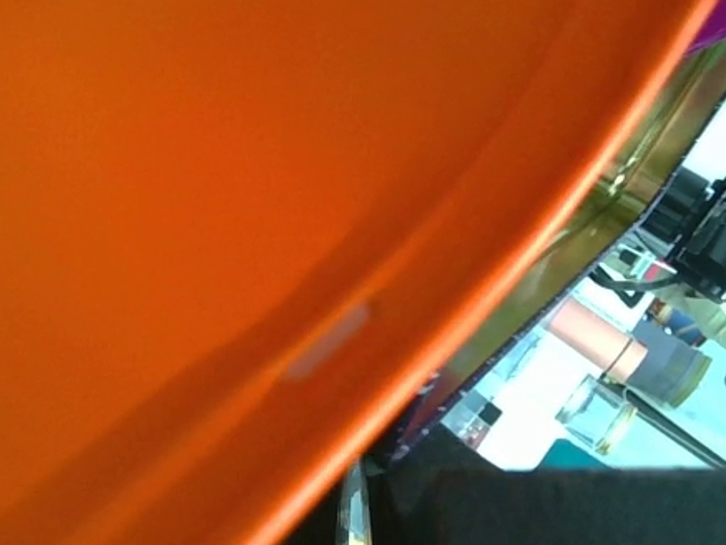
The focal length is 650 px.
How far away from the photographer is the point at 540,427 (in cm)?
92.7

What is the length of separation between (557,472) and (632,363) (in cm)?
96.9

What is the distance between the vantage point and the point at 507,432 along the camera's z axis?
37.39 inches

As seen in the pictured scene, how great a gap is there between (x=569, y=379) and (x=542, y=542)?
3.172 ft

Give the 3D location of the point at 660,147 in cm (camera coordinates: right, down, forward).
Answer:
(9.7, -4.1, 21.1)

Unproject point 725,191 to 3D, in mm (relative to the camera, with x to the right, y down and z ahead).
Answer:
(283, -63, 507)

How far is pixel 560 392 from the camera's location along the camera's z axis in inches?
36.88

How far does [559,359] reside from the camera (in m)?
0.966

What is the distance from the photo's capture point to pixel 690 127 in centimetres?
20.8

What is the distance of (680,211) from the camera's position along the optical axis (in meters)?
0.520

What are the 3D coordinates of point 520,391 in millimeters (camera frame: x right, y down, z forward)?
(234, 176, 967)

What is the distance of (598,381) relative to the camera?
3.078 feet

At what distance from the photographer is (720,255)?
1.616 ft

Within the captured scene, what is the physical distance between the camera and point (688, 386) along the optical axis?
114.25 inches
